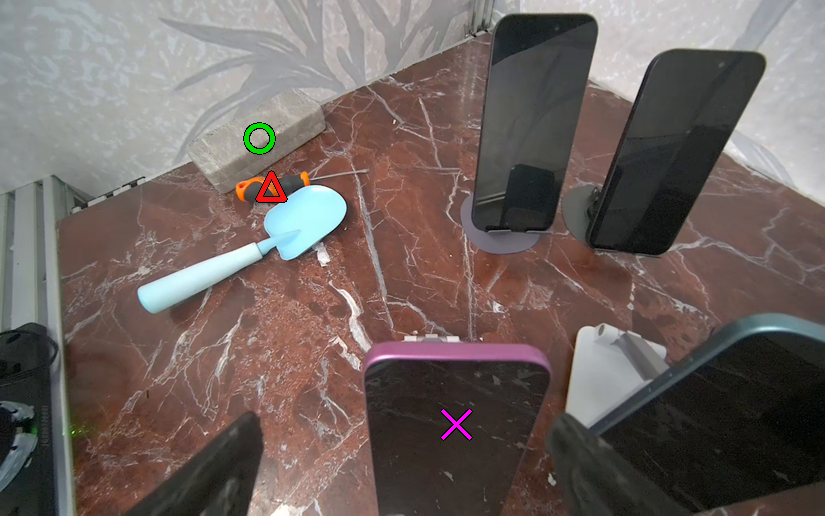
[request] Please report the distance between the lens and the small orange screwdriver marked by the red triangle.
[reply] Somewhere near 32.9 centimetres.
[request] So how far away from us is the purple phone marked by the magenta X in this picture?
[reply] It's 12.0 centimetres away.
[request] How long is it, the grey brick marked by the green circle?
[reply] close to 16.1 centimetres
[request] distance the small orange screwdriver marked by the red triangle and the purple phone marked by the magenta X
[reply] It's about 30.4 centimetres.
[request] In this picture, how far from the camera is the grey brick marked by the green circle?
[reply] About 34.9 centimetres.
